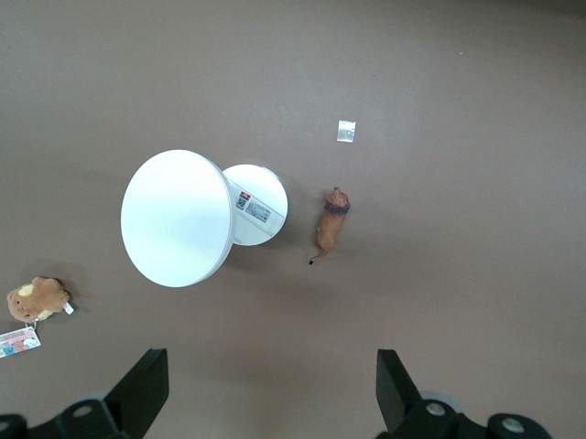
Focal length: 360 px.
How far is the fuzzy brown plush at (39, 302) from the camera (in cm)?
54.9
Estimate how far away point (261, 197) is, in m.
0.503
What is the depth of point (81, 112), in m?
0.518
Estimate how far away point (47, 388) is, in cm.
59.8
